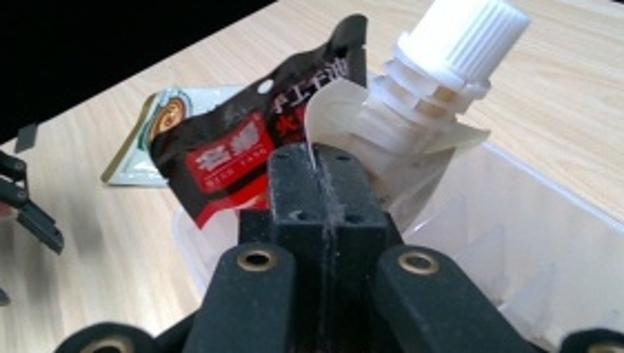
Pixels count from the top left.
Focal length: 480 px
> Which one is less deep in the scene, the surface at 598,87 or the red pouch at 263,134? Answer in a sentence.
Weighing the surface at 598,87 against the red pouch at 263,134 for camera distance, the nearer is the red pouch at 263,134.
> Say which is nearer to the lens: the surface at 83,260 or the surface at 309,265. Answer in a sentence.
Looking at the surface at 83,260 and the surface at 309,265, the camera sits closer to the surface at 309,265.
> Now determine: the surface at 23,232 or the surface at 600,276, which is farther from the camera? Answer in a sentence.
Of the surface at 23,232 and the surface at 600,276, the more distant from the viewpoint is the surface at 23,232.
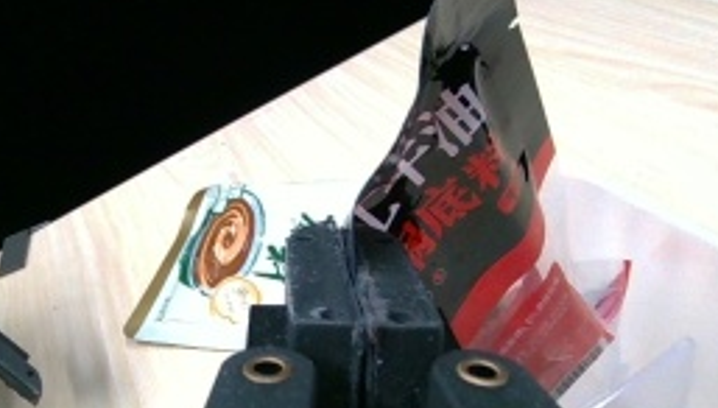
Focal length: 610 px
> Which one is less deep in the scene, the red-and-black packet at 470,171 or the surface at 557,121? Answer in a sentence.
Weighing the red-and-black packet at 470,171 against the surface at 557,121 for camera distance, the nearer is the red-and-black packet at 470,171.
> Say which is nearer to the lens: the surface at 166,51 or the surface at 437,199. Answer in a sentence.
Looking at the surface at 166,51 and the surface at 437,199, the camera sits closer to the surface at 437,199.
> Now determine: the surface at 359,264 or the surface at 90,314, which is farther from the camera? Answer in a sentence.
Of the surface at 359,264 and the surface at 90,314, the more distant from the viewpoint is the surface at 90,314.
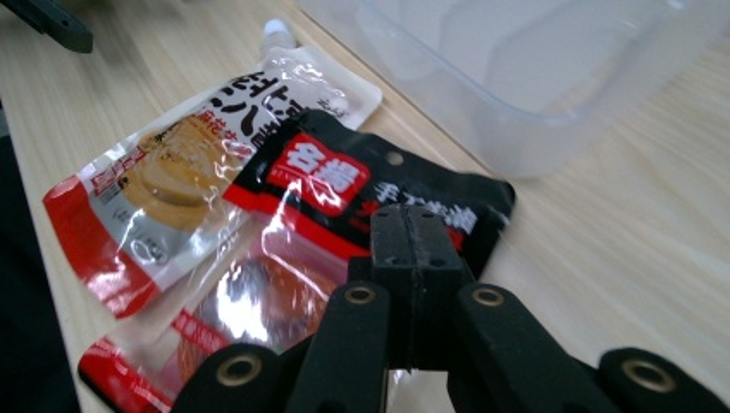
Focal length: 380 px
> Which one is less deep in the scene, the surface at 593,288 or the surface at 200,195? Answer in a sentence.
Weighing the surface at 593,288 against the surface at 200,195 for camera distance, the nearer is the surface at 593,288.
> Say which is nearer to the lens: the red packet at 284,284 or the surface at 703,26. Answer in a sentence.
Looking at the red packet at 284,284 and the surface at 703,26, the camera sits closer to the red packet at 284,284.
